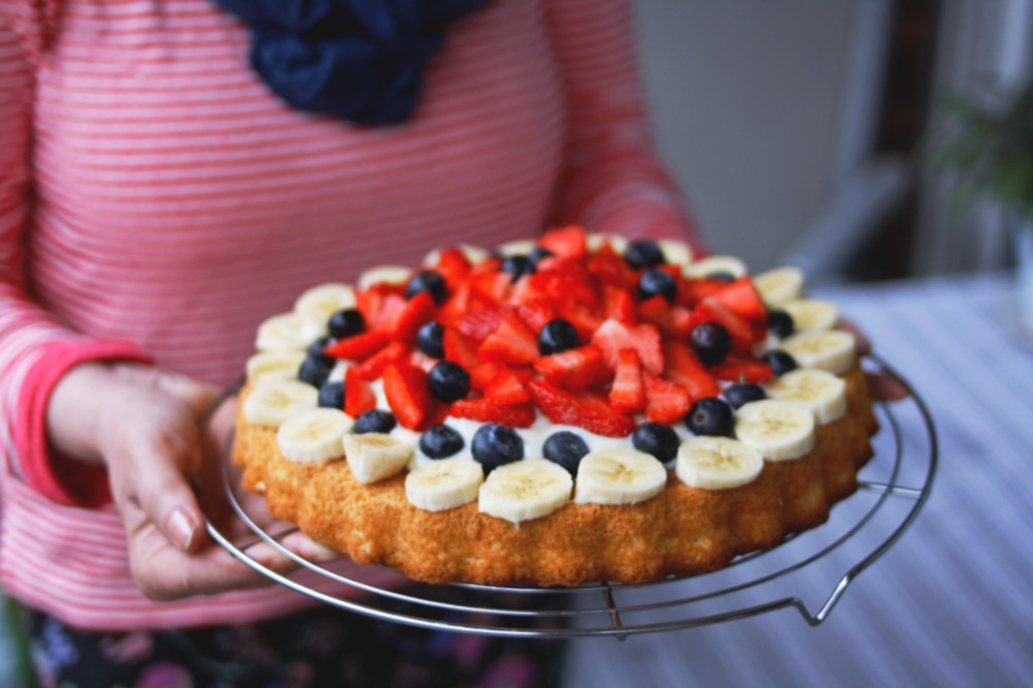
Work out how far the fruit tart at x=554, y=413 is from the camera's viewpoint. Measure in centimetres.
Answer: 57.8
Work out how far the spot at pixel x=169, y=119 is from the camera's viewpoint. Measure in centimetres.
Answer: 60.9
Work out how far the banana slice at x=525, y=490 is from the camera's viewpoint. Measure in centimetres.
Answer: 54.8
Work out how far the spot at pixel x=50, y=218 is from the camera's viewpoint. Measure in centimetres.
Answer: 63.0
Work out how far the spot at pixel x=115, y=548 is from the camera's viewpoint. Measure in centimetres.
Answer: 64.9
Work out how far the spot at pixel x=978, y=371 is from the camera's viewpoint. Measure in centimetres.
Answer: 85.4
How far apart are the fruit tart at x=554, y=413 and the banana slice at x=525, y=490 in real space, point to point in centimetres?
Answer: 4.2
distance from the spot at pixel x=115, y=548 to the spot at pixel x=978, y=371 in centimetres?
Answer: 49.4
